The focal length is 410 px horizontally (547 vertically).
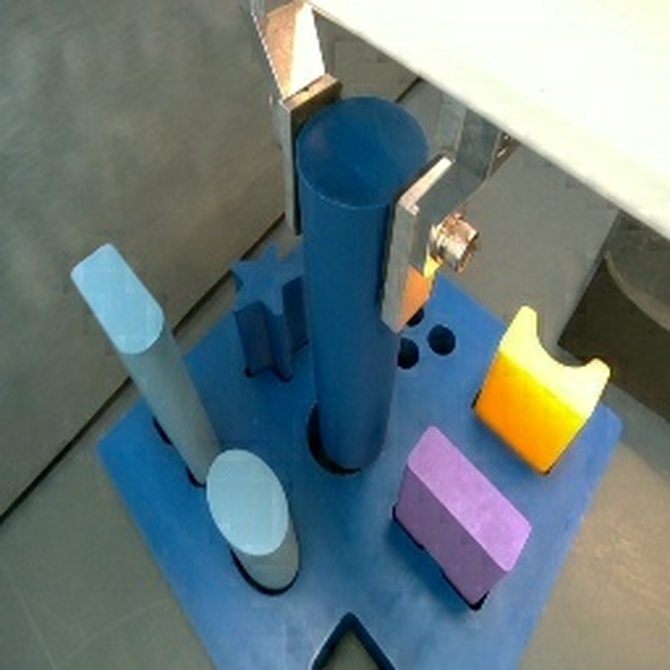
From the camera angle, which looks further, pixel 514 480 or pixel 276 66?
pixel 514 480

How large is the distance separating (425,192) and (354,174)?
0.085ft

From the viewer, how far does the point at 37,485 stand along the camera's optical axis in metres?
0.290

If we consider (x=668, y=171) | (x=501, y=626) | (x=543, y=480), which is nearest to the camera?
(x=668, y=171)

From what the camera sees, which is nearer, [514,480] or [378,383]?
[378,383]

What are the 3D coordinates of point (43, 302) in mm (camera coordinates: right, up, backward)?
(-202, 19, -288)

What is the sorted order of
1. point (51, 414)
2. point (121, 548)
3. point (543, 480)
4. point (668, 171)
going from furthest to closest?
point (51, 414) > point (121, 548) > point (543, 480) > point (668, 171)

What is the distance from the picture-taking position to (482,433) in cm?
24.4

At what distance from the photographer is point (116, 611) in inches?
9.92

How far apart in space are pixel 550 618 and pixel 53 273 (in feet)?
1.216

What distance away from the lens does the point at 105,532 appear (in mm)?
274

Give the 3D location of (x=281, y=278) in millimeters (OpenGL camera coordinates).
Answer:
(-26, 25, -236)

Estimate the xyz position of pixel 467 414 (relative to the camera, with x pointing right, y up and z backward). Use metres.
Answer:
(0.085, -0.035, -0.249)

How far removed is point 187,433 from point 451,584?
0.481ft

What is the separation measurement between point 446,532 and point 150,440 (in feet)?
0.577

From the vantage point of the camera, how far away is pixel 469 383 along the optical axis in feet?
0.851

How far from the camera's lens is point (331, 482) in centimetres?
23.4

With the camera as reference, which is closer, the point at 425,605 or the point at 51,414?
the point at 425,605

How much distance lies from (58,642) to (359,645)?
0.181 m

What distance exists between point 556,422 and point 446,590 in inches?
3.33

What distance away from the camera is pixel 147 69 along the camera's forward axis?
32.7 cm

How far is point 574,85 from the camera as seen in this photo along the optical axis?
6.3 cm

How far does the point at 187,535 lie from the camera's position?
223mm
